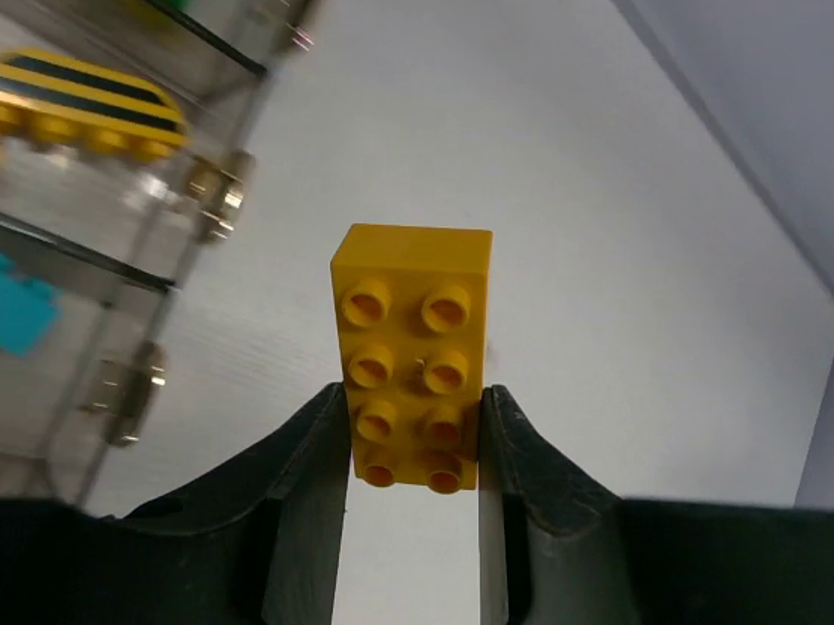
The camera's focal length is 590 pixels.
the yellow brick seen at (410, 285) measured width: 30 mm
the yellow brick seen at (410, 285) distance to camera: 116 mm
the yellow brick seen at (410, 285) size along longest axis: 62 mm
